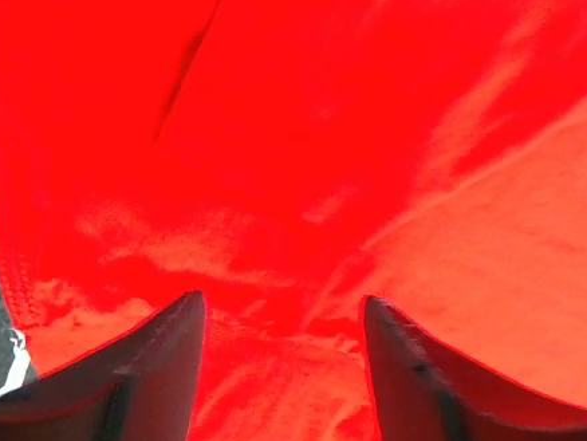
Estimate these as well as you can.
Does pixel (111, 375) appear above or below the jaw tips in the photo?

Below.

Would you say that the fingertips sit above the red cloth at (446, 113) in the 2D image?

No.

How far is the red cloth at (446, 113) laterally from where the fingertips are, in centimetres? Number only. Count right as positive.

6.2

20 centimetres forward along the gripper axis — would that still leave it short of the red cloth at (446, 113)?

No.

